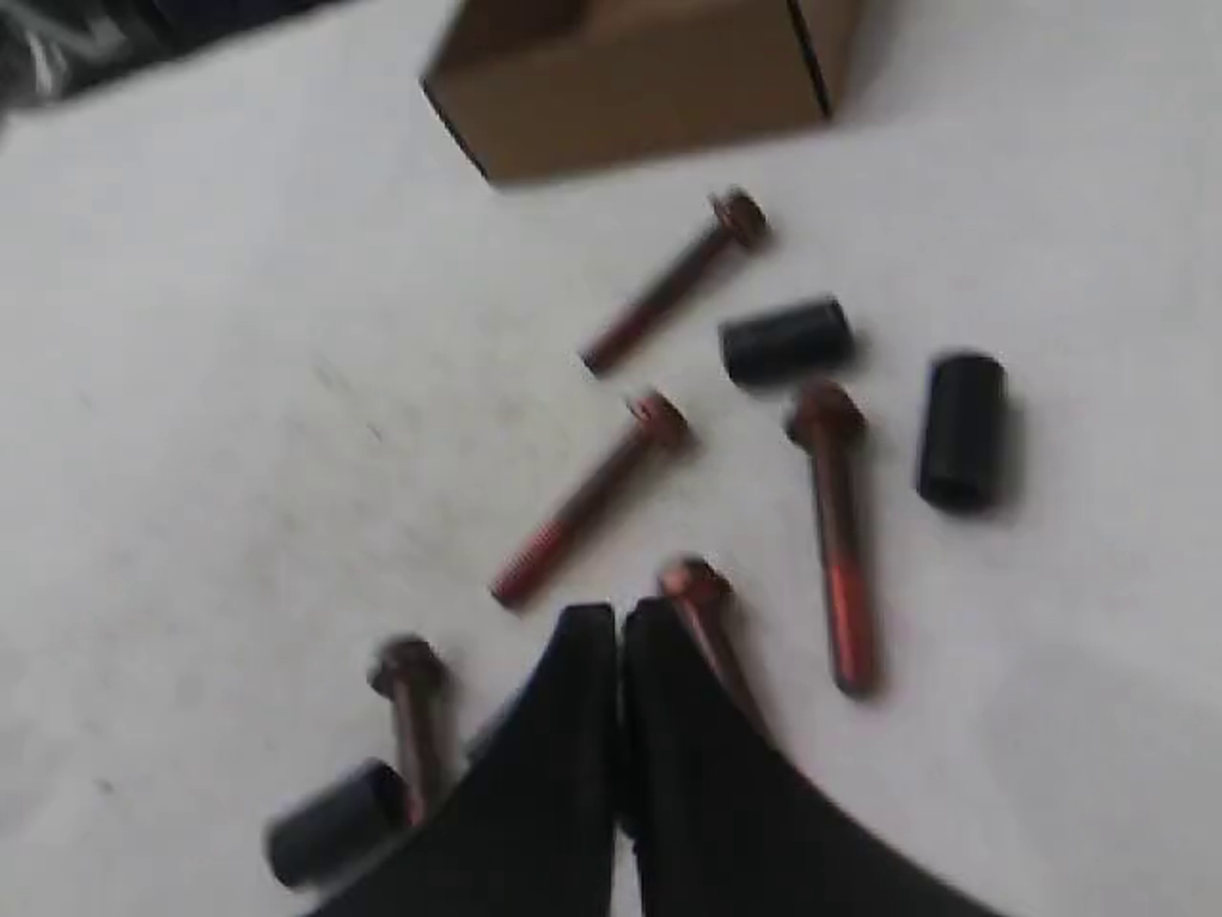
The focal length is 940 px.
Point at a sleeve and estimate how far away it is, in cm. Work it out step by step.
Position in the image: (785, 341)
Opposite edges: (722, 362), (850, 329)
Size in the image = √((850 − 722)² + (362 − 329)²) = 132 px
Actual size ≈ 3.4 cm
Distance from the camera = focal length × actual size ÷ size in the image = 940 × 3.4 ÷ 132 = 24.2 cm
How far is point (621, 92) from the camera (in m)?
0.319
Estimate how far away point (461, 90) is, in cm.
33.5
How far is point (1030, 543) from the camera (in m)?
0.206
